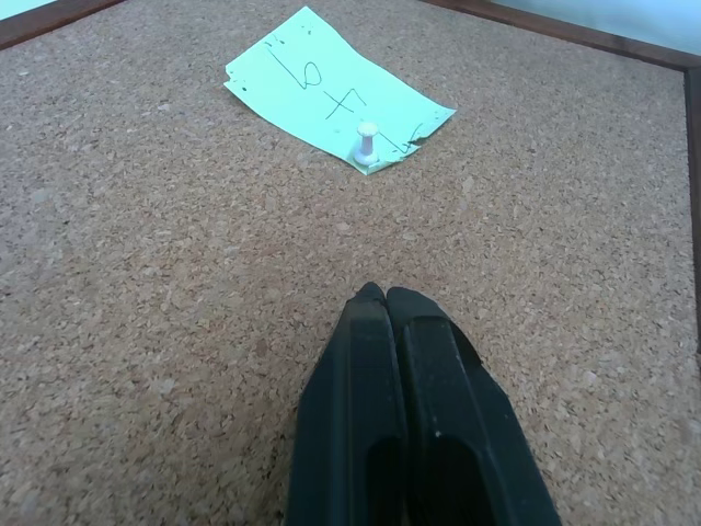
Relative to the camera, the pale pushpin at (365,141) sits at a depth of 138 mm.
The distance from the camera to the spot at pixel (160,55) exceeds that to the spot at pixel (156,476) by 97 mm.
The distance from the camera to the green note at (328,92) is 168 mm.
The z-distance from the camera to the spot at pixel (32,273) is 105 mm.
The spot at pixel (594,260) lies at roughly 124 mm from the camera.
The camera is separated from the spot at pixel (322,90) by 169 mm.
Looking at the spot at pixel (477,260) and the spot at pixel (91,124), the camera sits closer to the spot at pixel (477,260).
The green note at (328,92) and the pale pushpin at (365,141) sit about 44 mm from each other.
